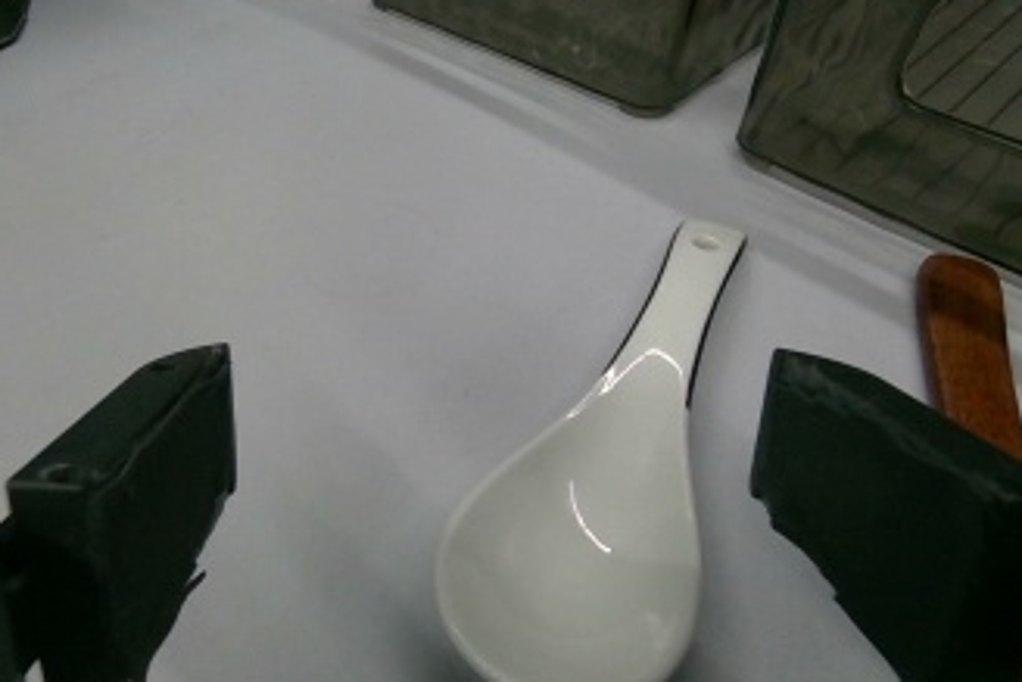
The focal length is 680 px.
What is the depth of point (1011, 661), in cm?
6.2
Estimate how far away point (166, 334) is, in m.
0.18
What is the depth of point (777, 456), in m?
0.09
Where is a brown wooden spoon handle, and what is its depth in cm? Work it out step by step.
Position in the image: (964, 344)
Edges: (927, 367), (1007, 354)
Size in pixels = sqrt((1007 - 927)^2 + (367 - 354)^2) = 81 px
True size: about 1.7 cm
Depth = focal length * true size / size in pixels = 680 * 1.7 / 81 = 14.3 cm
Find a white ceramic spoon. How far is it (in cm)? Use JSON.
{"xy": [593, 549], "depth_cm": 11.8}
